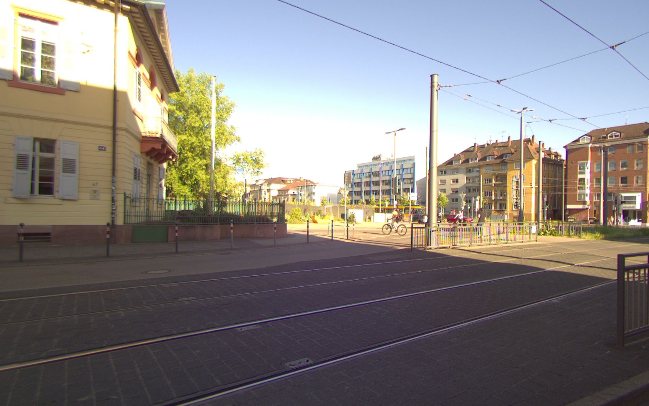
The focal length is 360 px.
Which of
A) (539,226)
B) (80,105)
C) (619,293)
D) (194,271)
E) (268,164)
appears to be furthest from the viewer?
(268,164)

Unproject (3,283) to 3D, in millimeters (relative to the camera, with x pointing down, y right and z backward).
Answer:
(1444, -6008, -6756)

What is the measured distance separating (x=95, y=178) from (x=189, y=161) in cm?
4051

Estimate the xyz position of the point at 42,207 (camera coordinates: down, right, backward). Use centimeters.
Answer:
(14, -991, -1275)

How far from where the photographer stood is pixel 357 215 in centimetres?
5632

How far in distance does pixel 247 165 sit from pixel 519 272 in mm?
54080

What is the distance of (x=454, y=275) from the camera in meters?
7.55

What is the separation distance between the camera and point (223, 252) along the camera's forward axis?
12202 millimetres

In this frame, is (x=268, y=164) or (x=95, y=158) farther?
(x=268, y=164)

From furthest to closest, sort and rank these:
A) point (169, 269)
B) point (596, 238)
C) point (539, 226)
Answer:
point (539, 226) > point (596, 238) > point (169, 269)

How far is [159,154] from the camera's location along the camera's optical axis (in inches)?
766

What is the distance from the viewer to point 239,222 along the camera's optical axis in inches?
671

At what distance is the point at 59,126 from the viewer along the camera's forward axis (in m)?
13.0

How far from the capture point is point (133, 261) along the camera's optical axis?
9.65 m

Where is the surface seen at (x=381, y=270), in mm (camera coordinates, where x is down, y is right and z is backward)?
(1504, 1323, -8338)

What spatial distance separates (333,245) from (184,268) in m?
6.91

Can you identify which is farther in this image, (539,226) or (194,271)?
(539,226)

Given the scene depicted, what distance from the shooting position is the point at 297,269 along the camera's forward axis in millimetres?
8285

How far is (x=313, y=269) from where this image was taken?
8.19 meters

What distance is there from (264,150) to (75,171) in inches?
1889

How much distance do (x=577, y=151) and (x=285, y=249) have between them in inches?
3506

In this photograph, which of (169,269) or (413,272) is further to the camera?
(169,269)

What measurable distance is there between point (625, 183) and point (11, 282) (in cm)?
9519
